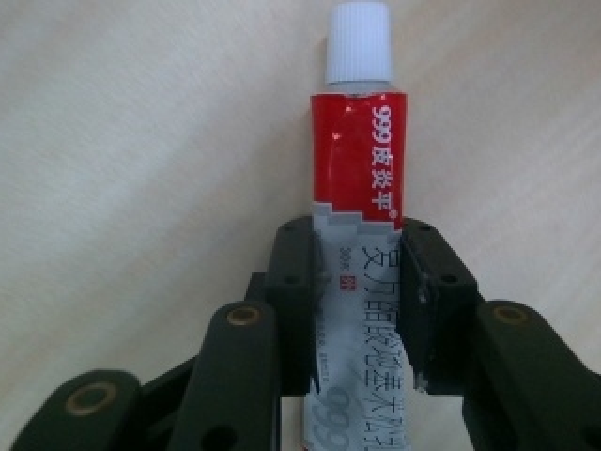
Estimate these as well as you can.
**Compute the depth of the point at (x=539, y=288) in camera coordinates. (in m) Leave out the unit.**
0.12

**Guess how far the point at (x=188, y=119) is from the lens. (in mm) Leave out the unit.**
100

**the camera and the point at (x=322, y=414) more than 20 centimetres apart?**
No.

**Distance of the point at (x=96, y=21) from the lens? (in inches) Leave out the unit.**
4

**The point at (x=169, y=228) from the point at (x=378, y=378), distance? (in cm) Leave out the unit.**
6

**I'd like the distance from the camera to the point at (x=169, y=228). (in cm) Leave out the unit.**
11

